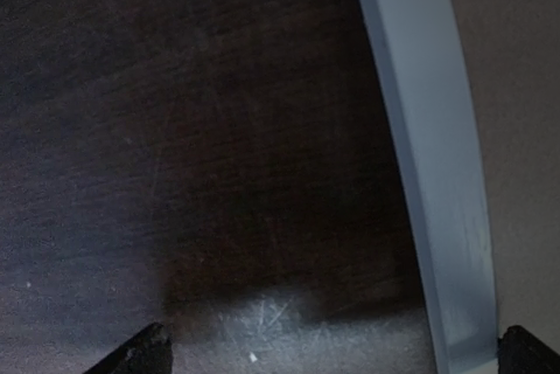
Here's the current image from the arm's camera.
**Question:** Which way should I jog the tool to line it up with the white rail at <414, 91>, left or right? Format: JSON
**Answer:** {"estimate": "right"}

